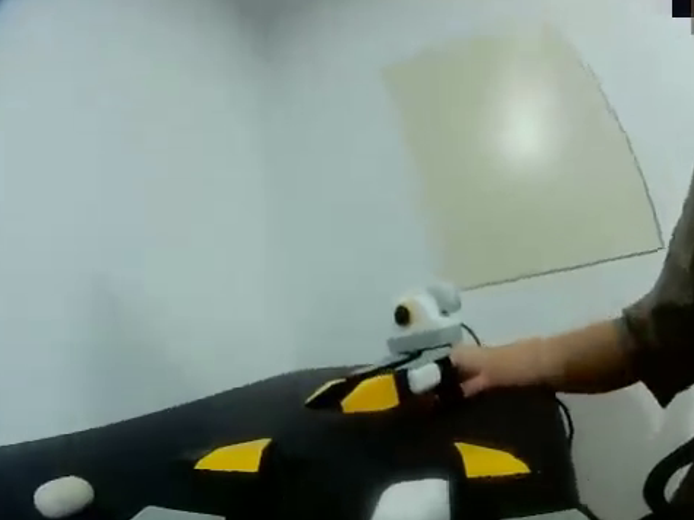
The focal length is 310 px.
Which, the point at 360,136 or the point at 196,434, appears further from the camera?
the point at 360,136

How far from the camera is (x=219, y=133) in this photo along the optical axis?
87.6 centimetres

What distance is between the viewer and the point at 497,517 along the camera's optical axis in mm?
46

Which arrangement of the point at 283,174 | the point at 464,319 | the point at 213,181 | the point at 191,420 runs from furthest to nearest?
1. the point at 283,174
2. the point at 213,181
3. the point at 464,319
4. the point at 191,420

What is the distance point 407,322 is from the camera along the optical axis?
322mm

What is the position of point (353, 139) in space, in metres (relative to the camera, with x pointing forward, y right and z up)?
(0.882, 0.016, 0.366)

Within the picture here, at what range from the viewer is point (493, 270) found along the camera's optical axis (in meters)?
0.671

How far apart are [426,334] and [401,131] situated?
67.6 cm

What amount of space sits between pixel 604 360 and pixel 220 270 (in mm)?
829

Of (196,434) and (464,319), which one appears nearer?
(196,434)

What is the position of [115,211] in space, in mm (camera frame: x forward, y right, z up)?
(547, -518, 128)

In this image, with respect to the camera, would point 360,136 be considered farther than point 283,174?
No

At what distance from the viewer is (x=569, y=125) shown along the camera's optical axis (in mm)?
592

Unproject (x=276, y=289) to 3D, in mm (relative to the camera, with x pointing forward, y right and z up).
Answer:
(948, -222, -88)

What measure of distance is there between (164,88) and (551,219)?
1.109 metres

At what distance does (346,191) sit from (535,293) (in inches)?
22.57

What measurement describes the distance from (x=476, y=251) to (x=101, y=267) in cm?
84.3

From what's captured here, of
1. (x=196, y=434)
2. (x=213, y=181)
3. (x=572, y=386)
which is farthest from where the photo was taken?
(x=213, y=181)

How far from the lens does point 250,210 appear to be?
3.053ft

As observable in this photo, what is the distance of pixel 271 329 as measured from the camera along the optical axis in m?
0.889

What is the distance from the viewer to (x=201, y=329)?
2.248 ft

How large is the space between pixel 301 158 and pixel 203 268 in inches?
18.58

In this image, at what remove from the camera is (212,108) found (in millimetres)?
860
